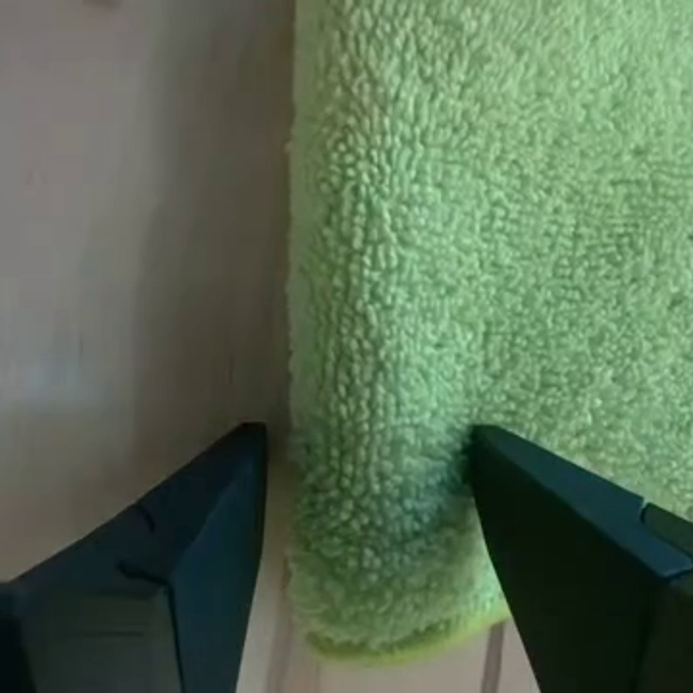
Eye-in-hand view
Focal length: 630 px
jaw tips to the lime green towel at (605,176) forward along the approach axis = 2.4 centimetres
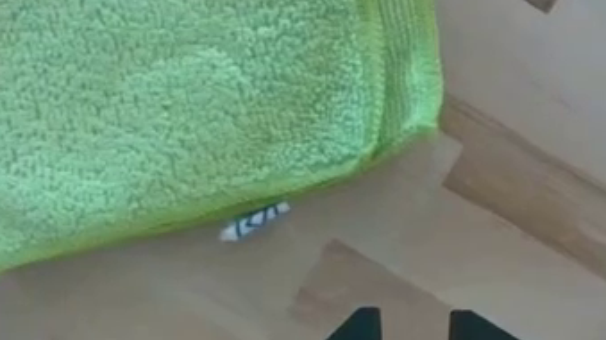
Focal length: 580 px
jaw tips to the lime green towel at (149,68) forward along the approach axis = 7.2 centimetres
